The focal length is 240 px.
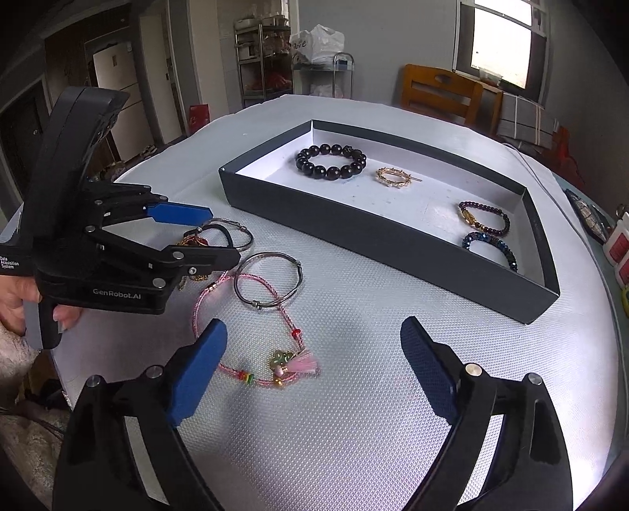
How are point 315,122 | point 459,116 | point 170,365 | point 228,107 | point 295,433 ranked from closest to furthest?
point 170,365 → point 295,433 → point 315,122 → point 459,116 → point 228,107

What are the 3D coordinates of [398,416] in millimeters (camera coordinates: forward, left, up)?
(102, -46, -84)

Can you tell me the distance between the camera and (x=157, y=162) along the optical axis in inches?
13.37

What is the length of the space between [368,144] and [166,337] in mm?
293

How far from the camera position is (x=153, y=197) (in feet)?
0.53

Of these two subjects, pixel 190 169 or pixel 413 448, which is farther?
pixel 190 169

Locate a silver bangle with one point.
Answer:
(269, 280)

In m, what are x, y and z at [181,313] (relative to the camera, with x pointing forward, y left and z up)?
(0.147, 0.090, -0.038)

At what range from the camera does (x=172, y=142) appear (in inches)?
101.26

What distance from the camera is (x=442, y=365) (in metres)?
0.07

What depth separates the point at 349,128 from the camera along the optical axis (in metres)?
0.27

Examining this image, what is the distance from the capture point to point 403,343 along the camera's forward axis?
107 mm

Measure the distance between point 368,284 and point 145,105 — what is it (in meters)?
3.60

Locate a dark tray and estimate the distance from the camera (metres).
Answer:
(353,232), 0.165 metres

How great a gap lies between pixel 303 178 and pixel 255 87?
2.53m

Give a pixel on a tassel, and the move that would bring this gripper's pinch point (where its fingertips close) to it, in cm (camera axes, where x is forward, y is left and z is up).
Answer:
(302, 362), offset (-1.0, 0.6, -1.9)

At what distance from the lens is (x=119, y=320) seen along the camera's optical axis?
14.0 cm

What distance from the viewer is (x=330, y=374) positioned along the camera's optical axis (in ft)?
0.40

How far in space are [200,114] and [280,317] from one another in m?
2.35

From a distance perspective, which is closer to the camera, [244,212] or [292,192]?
[292,192]
